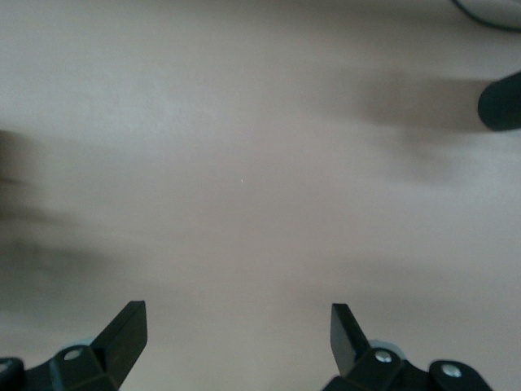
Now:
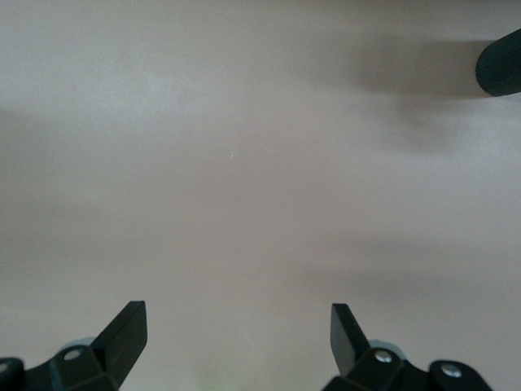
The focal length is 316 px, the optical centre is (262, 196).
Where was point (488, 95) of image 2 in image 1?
[490, 131]
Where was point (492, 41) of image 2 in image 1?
[493, 82]
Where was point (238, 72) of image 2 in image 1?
[252, 101]
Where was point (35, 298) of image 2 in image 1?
[36, 316]
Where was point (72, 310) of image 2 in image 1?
[74, 330]
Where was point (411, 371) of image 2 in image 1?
on the gripper
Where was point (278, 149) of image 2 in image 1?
[288, 175]
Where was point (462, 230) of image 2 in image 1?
[466, 261]
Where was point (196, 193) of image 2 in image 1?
[205, 215]
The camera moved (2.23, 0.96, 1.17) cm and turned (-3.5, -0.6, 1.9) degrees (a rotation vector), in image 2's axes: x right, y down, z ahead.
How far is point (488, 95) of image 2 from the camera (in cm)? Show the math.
Match in image 1: (490, 131)
Lens distortion: small
Without the rotation = (490, 131) rotated by (3.5, 0.6, -1.9) degrees = (496, 102)
Parallax in x = 496 - 488 = 8 px, too small to triangulate
Depth ~ 56.0 cm
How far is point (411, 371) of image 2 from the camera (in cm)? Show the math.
Match in image 1: it moves with the camera, so can't triangulate
Depth ~ 10.4 cm
